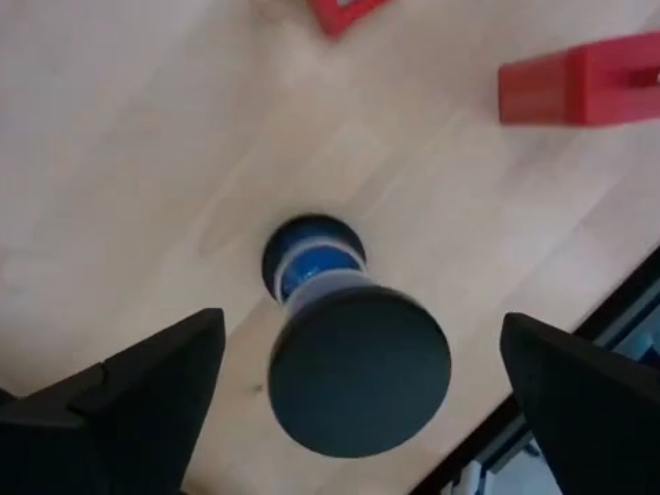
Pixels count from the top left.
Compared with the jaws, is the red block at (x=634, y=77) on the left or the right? From what I can see, right.
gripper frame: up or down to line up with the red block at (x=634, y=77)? Go up.
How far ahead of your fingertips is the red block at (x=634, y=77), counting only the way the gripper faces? Around 5.7 cm to go.
